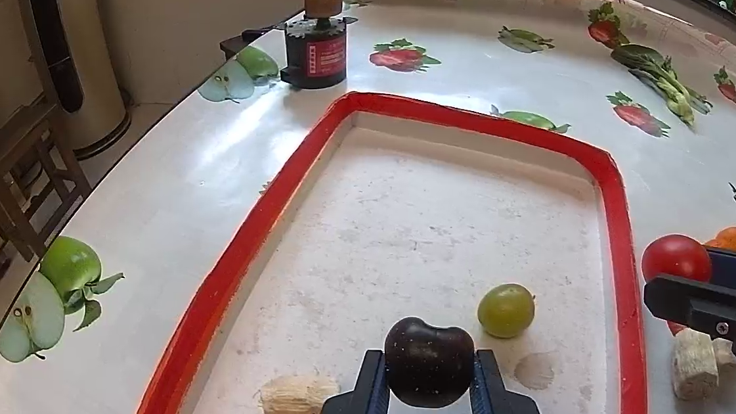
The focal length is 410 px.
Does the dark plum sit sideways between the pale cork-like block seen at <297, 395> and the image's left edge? No
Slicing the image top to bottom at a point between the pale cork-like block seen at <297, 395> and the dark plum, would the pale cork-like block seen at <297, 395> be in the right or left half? Left
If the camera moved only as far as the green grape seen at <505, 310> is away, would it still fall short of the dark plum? No
